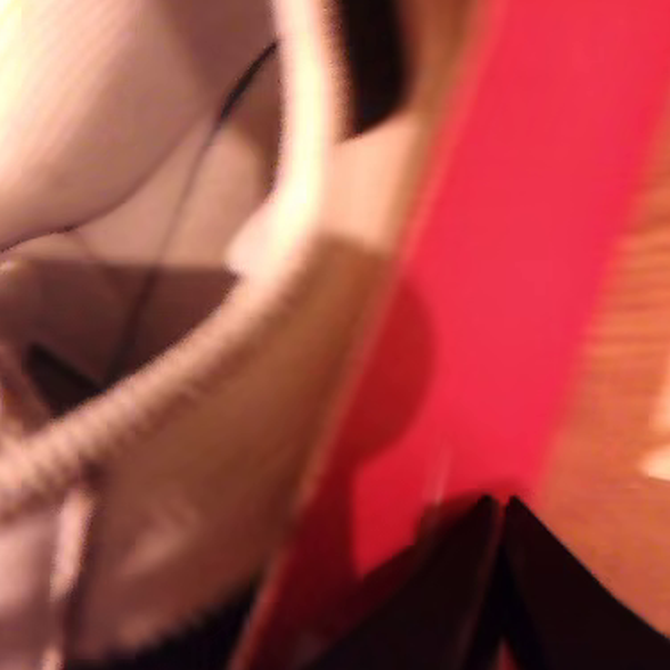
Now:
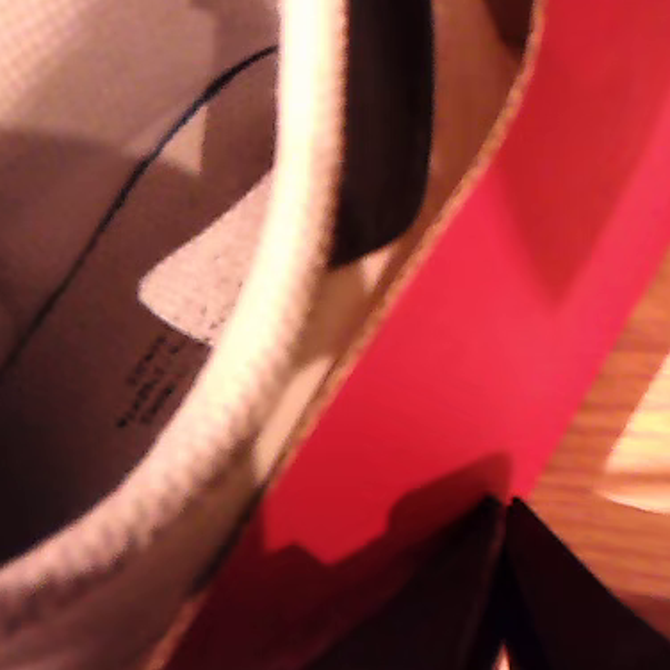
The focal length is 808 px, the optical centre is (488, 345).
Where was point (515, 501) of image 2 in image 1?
on the gripper
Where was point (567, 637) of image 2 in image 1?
on the gripper
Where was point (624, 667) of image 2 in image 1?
on the gripper
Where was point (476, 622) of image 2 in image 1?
on the gripper
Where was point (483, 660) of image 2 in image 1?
on the gripper
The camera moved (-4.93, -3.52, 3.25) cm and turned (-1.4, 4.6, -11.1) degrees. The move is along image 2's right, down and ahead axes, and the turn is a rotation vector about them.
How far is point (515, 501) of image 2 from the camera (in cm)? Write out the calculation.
In image 1: it moves with the camera, so can't triangulate
Estimated depth ≈ 12.9 cm
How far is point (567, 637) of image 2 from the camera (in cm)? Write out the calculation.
In image 1: it moves with the camera, so can't triangulate
Estimated depth ≈ 8.7 cm
